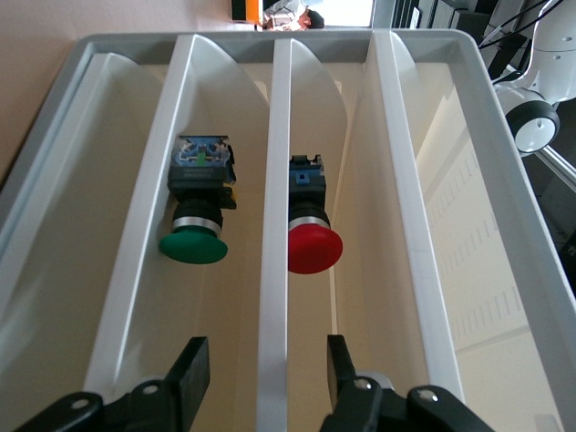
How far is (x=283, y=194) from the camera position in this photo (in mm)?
179

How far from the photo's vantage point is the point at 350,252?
11.61 inches

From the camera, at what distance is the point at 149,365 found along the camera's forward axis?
0.173m

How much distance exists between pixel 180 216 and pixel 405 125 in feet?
0.445

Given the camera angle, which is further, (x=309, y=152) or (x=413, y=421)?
(x=309, y=152)

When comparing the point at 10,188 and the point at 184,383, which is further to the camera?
the point at 10,188

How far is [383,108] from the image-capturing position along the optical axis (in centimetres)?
20.5

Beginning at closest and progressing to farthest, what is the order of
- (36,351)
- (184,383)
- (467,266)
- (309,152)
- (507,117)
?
1. (184,383)
2. (36,351)
3. (467,266)
4. (309,152)
5. (507,117)

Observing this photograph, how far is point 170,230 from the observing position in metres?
0.204

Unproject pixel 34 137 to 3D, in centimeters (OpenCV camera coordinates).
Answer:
(-15.0, -4.7, 20.9)

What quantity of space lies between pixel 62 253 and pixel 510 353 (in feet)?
0.838

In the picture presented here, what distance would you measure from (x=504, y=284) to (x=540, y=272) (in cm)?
2.9

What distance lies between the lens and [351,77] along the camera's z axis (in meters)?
0.267

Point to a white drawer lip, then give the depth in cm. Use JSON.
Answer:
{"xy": [514, 161], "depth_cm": 19.7}

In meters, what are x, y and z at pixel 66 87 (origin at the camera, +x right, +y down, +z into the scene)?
(-0.144, -0.083, 0.230)

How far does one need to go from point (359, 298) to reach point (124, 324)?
17.3 cm

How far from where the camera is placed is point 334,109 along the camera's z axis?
27.1 centimetres

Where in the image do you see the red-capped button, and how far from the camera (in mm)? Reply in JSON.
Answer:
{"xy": [311, 230], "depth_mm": 190}

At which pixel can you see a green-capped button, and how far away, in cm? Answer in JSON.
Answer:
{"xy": [199, 211], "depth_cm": 20.1}

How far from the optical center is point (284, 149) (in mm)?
196
